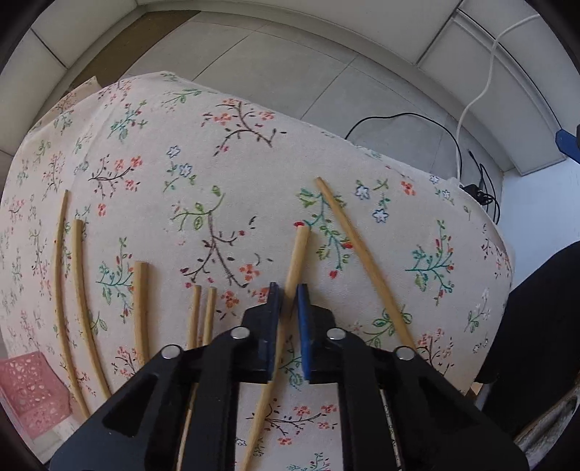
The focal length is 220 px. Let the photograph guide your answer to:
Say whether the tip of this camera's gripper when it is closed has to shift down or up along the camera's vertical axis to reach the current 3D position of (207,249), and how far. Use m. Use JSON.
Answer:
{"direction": "up", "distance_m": 0.028}

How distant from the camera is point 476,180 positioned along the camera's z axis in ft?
1.41

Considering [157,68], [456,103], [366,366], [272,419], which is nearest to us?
[366,366]

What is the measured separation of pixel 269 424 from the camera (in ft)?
0.38

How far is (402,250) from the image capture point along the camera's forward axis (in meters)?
0.13

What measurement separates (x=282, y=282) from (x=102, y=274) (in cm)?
13.3

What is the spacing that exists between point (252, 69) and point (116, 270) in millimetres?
523

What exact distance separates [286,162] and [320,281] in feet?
0.24

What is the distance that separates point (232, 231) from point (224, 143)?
57mm

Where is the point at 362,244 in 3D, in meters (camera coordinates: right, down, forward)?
(0.042, 0.004, 0.128)

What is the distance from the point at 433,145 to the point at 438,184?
0.37m

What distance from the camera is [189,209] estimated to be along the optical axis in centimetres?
12.5

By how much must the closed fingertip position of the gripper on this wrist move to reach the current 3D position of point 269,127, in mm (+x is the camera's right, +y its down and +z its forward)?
(-13, -106, 1)

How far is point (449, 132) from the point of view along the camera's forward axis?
1.406 feet

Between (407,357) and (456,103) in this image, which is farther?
(456,103)

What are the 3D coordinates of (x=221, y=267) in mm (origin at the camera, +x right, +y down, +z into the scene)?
(-39, 17, 124)

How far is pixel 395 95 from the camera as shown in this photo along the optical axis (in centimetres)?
43.3

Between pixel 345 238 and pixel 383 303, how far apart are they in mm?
48

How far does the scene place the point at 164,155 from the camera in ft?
0.42

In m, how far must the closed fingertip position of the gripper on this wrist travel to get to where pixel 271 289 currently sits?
0.02

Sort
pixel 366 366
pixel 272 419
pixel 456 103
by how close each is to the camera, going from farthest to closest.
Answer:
pixel 456 103 > pixel 272 419 > pixel 366 366

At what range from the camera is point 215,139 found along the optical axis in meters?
0.13

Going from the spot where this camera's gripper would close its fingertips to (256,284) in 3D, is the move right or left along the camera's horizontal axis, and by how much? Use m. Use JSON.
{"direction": "left", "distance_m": 0.019}

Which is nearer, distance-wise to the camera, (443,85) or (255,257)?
(255,257)

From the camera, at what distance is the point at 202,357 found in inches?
2.83

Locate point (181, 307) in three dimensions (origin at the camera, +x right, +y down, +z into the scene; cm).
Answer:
(-6.6, 4.3, 12.1)

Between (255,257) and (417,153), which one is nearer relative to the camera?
(255,257)
